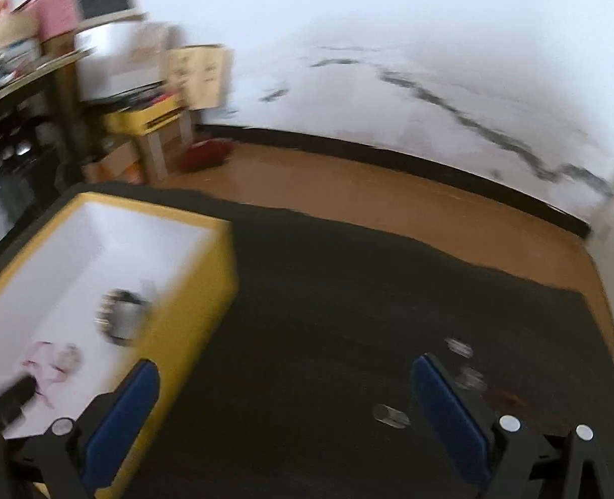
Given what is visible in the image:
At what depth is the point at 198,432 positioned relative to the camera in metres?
0.250

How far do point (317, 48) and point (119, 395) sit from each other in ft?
5.020

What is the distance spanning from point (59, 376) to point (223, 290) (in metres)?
0.242

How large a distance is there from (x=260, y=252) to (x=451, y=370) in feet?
0.978

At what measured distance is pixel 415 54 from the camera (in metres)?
1.132

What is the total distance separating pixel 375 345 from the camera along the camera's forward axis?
33.7 cm

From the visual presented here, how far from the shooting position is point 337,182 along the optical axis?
141.9cm

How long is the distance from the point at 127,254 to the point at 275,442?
1.099ft

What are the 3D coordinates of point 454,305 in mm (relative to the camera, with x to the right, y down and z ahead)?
(203, 73, 384)

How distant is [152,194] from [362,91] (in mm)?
1170

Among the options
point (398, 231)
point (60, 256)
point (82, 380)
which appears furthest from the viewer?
point (398, 231)

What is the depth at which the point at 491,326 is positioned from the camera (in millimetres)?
362

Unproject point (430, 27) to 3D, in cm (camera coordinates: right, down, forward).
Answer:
(55.4, -98.7, 102.2)

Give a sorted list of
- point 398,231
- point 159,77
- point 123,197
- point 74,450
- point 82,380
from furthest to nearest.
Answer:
point 159,77 > point 398,231 > point 123,197 > point 82,380 > point 74,450

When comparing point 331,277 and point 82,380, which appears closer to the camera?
point 82,380

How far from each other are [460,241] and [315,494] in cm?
119.2

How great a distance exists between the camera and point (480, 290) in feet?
1.338

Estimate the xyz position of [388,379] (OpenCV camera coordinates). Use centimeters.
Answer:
(9.0, 13.9, 30.7)

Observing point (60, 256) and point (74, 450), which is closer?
point (74, 450)

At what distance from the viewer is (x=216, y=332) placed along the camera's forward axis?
1.104ft

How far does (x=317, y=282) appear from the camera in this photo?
0.399 meters

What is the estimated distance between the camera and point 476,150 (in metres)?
1.330
